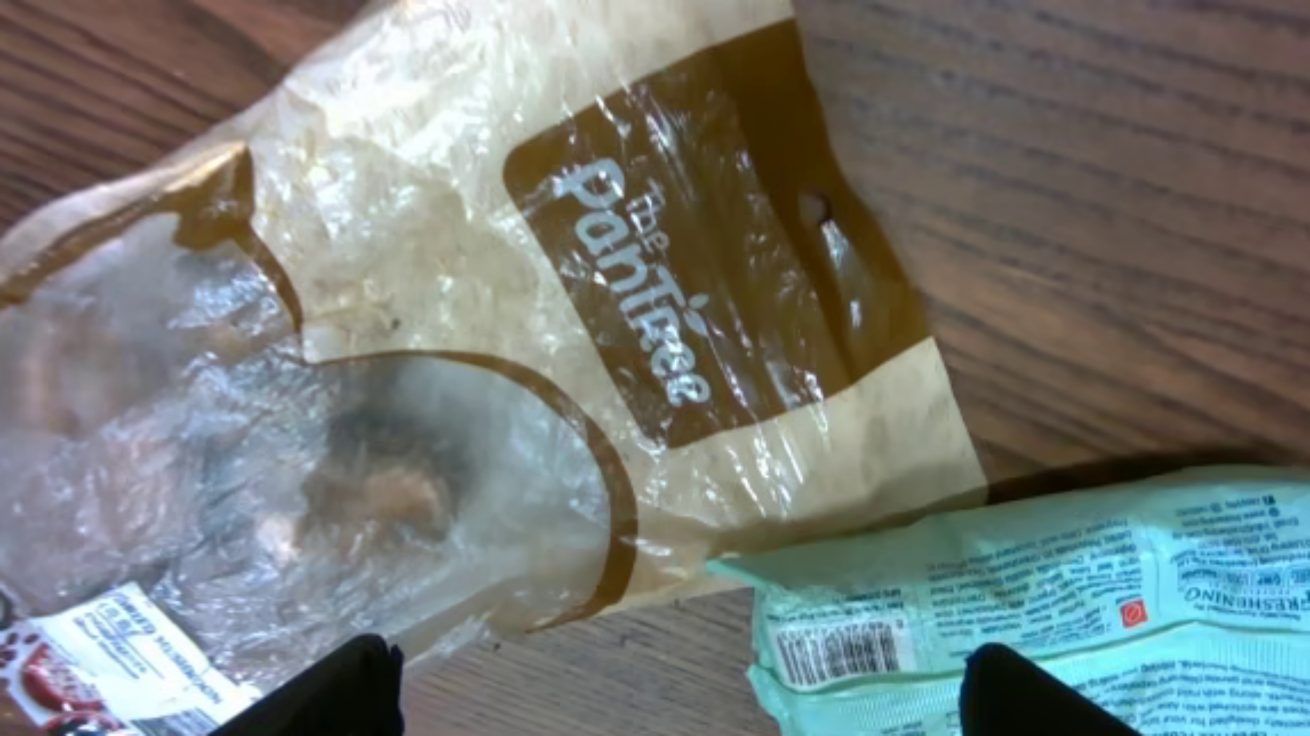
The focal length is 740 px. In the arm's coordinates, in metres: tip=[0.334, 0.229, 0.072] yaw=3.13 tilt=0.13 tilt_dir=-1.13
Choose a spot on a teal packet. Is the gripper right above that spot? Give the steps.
Teal packet: pixel (1155, 584)
Where the gripper would land: (719, 470)
Error right in the picture ≈ 0.085 m
Error up in the picture ≈ -0.013 m
Picture right, in the arm's axes = (cos(yaw), sin(yaw)) = (cos(3.13), sin(3.13)) = (-1.000, 0.012)
Picture up, in the arm's axes = (-sin(yaw), cos(yaw)) = (-0.012, -1.000)
Move = error right × picture right + error up × picture up = 0.085 × (-1.000, 0.012) + (-0.013) × (-0.012, -1.000) = (-0.085, 0.014) m
Goal = tip + move = (0.334, 0.229) + (-0.085, 0.014) = (0.249, 0.243) m
Length of the move = √((-0.085)² + 0.014²) = 0.086 m
Lined up (within 0.02 m)? 0.086 ≥ 0.02, so no
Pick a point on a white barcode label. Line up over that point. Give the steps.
White barcode label: pixel (826, 652)
Where the gripper would land: (719, 470)
Error right in the picture ≈ 0.023 m
Error up in the picture ≈ -0.034 m
Picture right, in the arm's axes = (cos(yaw), sin(yaw)) = (cos(3.13), sin(3.13)) = (-1.000, 0.012)
Picture up, in the arm's axes = (-sin(yaw), cos(yaw)) = (-0.012, -1.000)
Move = error right × picture right + error up × picture up = 0.023 × (-1.000, 0.012) + (-0.034) × (-0.012, -1.000) = (-0.023, 0.034) m
Goal = tip + move = (0.334, 0.229) + (-0.023, 0.034) = (0.311, 0.263) m
Length of the move = √((-0.023)² + 0.034²) = 0.041 m
Lined up before moving (within 0.02 m)? 0.041 ≥ 0.02, so no
